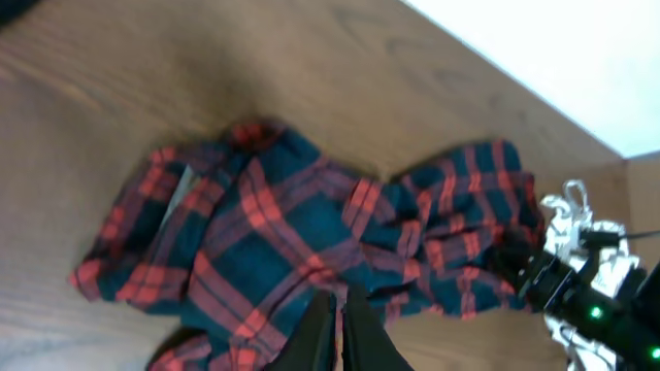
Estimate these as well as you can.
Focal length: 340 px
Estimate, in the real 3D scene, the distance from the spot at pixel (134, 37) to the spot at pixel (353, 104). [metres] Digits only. 0.253
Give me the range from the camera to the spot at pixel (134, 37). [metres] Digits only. 0.320
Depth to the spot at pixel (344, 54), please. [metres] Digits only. 0.453
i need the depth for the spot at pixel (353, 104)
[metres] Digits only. 0.443
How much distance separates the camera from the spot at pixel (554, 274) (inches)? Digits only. 16.1
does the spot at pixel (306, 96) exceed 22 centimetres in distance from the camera yes
